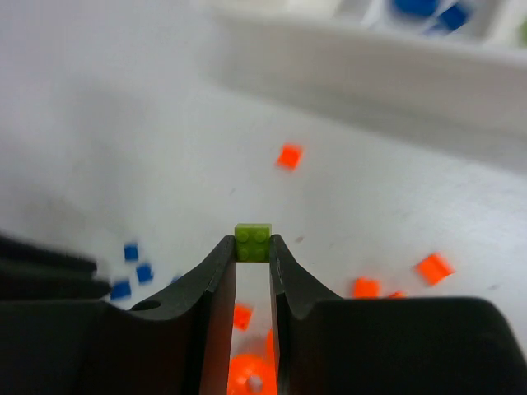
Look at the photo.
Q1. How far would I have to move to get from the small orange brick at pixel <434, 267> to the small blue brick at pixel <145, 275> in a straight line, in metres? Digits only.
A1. 0.236

